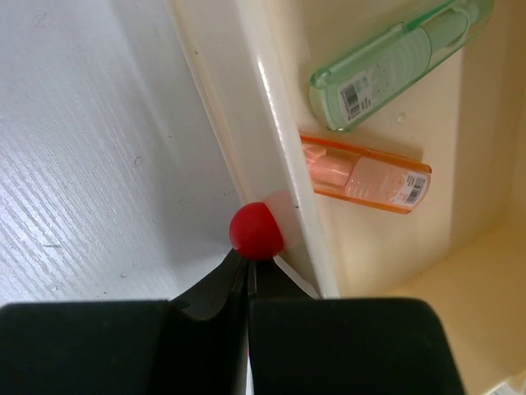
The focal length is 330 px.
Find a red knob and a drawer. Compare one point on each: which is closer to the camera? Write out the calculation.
Red knob: pixel (256, 238), depth ≈ 10.8 cm
Drawer: pixel (454, 254), depth ≈ 20.7 cm
Compare the depths: 10.8 < 20.7
Closer: red knob
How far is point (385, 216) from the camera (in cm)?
17.8
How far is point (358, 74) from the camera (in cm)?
12.7
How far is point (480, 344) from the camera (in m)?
0.16
